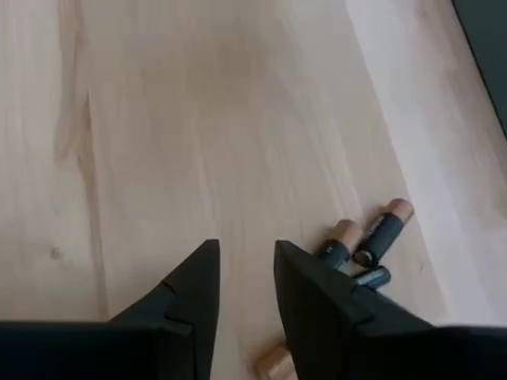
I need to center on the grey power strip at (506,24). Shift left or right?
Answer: right
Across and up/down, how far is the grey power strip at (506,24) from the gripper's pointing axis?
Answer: 0.252 m right and 0.090 m up
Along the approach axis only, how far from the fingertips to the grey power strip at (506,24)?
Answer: 0.247 m
